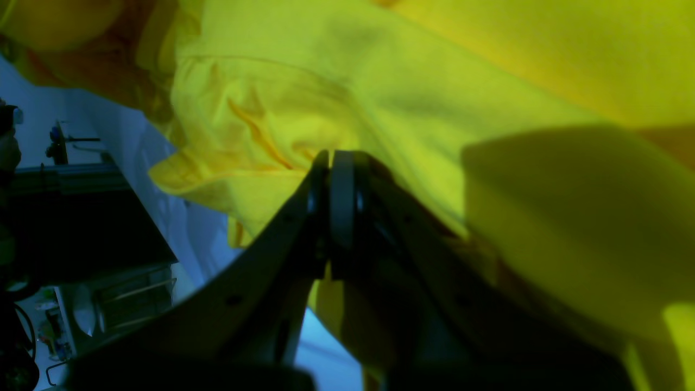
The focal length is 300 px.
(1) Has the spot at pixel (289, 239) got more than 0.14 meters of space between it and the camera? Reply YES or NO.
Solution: NO
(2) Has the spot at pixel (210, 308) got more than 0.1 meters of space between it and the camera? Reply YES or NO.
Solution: NO
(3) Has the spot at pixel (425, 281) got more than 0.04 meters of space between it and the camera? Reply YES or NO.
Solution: YES
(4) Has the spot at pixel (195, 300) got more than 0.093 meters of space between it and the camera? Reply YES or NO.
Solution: NO
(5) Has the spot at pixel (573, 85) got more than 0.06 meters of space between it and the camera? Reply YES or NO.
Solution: YES
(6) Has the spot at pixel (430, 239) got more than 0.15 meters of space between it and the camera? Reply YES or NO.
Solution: NO
